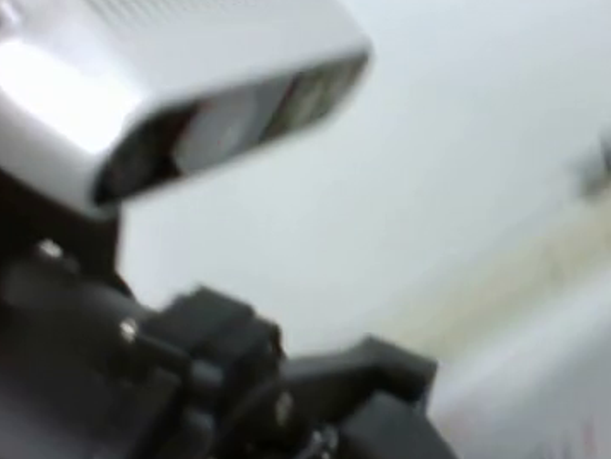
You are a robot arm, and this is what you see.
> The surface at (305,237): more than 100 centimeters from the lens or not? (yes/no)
no
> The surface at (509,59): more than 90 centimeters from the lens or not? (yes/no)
no
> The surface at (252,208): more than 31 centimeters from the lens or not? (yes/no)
yes
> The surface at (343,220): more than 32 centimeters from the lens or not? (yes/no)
yes
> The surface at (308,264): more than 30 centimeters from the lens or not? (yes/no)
yes
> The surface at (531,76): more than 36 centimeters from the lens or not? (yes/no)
yes
